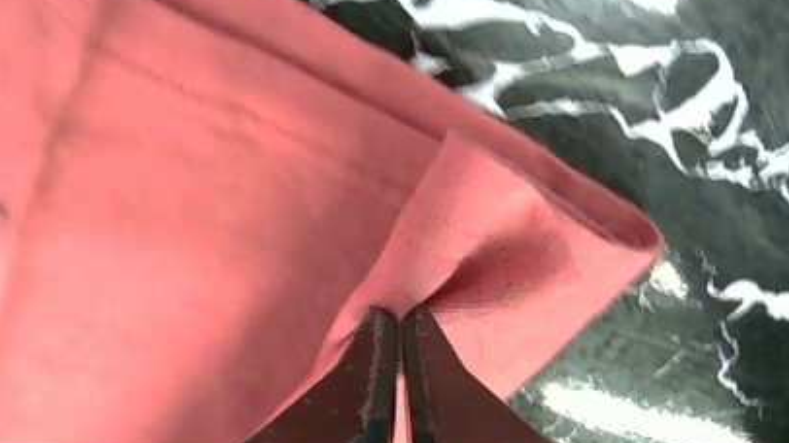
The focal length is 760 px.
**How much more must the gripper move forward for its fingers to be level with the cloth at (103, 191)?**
approx. 0.031 metres

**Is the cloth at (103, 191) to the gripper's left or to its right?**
left

